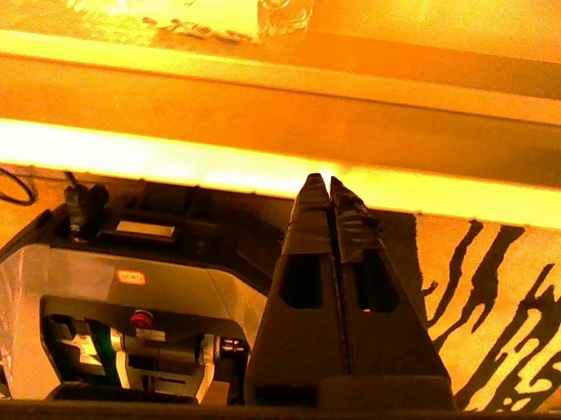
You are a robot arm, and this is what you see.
In this image, the depth of the point at (491,298) is roughly 28.9in.
As the crow flies, the point at (174,240) to the point at (491,298) is 24.6in.
Looking through the camera, the point at (97,245) is about 17.2in away.
The vector from the point at (117,254) to the point at (240,318) has a length of 6.3in.
In the depth comparison of the point at (123,319) and the point at (117,254), the closer one is the point at (117,254).
The direct distance between the point at (210,303) and the point at (123,319) works out to 5.1in.
The distance from the camera to the point at (174,240) is 17.4in.
